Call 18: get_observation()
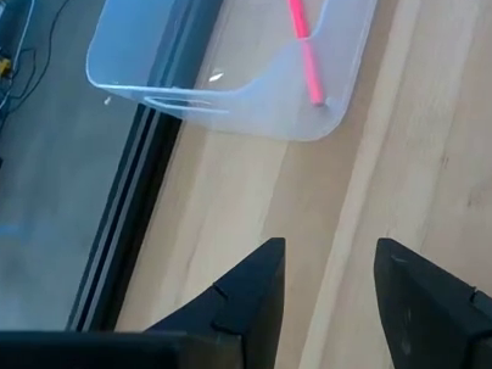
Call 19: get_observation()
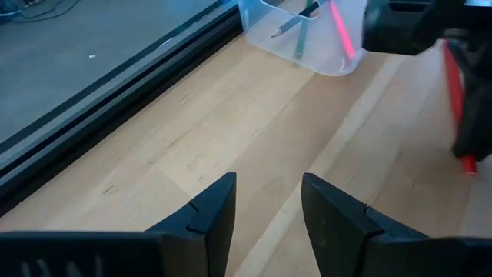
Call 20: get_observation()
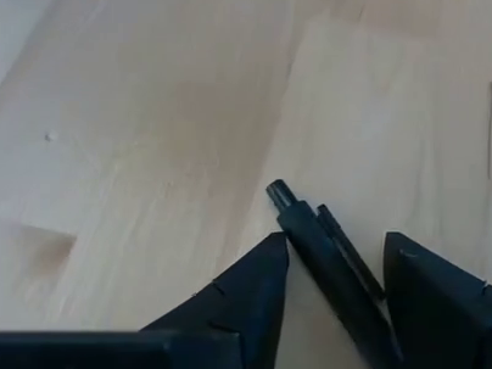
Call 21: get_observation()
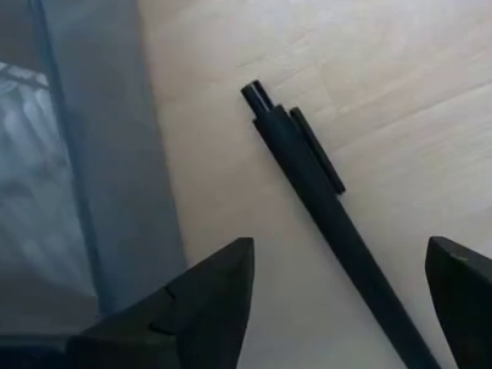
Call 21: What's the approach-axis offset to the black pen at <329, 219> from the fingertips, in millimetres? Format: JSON {"answer_mm": 25}
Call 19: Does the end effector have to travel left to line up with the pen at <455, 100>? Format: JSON {"answer": false}
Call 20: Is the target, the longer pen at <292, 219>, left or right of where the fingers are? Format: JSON {"answer": "left"}
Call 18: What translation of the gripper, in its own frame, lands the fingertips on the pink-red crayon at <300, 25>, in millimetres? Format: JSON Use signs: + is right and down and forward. {"right_mm": -9, "down_mm": -67, "forward_mm": 185}
